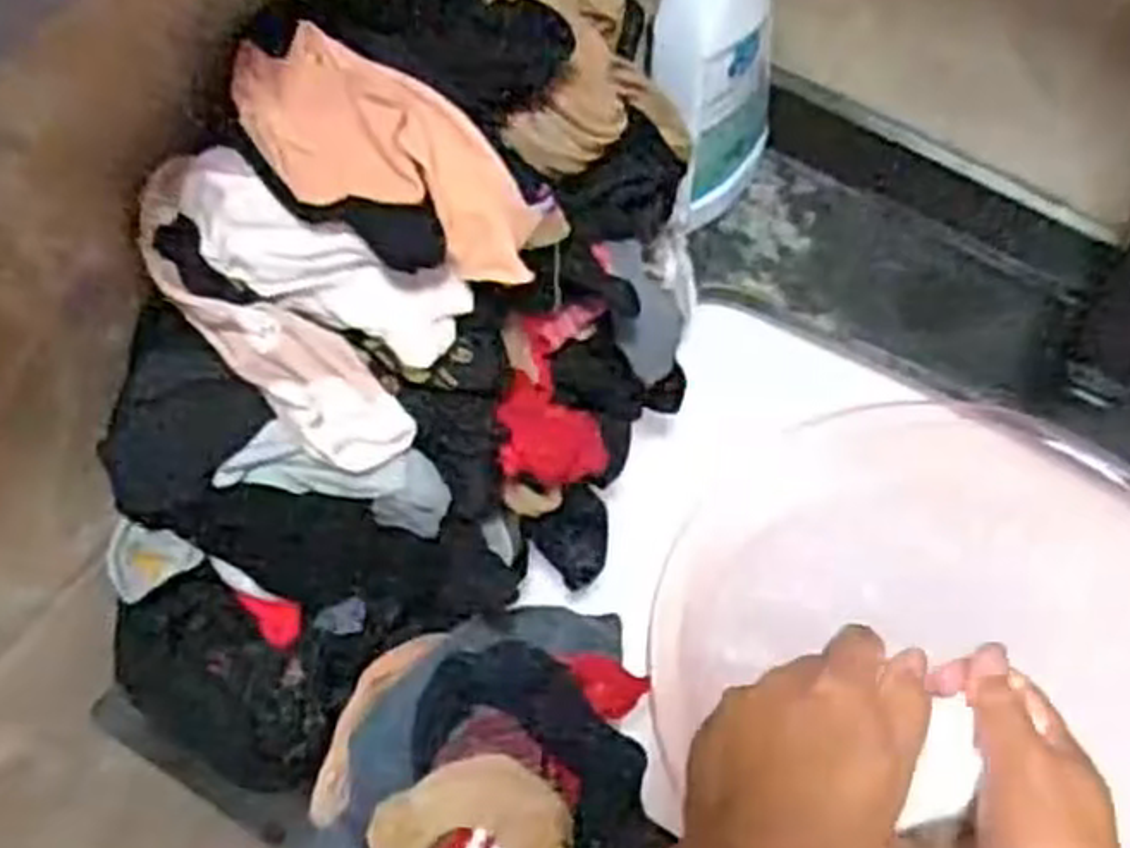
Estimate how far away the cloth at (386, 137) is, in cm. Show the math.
Edges: (234, 62), (540, 224)
True size ≈ 12.8 cm
Size in the image = √((540 − 234)² + (224 − 62)²) = 346 px
Focal length ≈ 1190 px
Distance from the camera = focal length × true size / size in the image = 1190 × 12.8 / 346 = 44.0 cm
